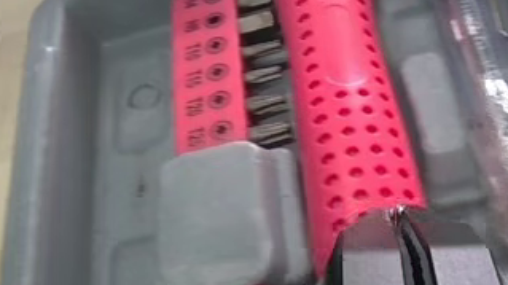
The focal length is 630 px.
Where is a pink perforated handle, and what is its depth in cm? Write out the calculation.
Pixel: (341, 93)
Edges: (293, 111), (395, 96)
Apparent size = √((395 − 293)² + (111 − 96)²) = 103 px
True size ≈ 2.2 cm
Distance from the camera = focal length × true size / apparent size = 630 × 2.2 / 103 = 13.5 cm
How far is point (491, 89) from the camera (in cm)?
12.9
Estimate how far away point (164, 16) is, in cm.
16.1
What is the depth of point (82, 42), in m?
0.16
